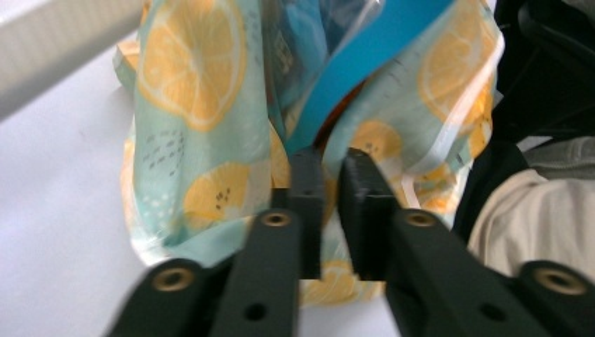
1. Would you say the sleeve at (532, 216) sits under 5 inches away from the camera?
No
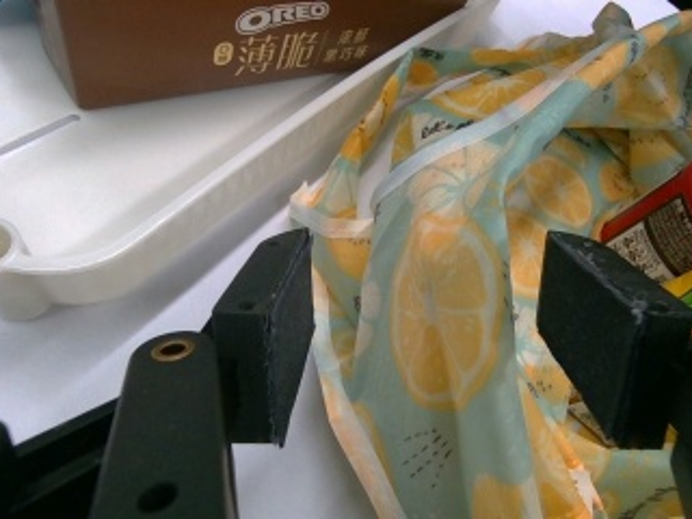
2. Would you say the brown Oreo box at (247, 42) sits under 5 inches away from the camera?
No
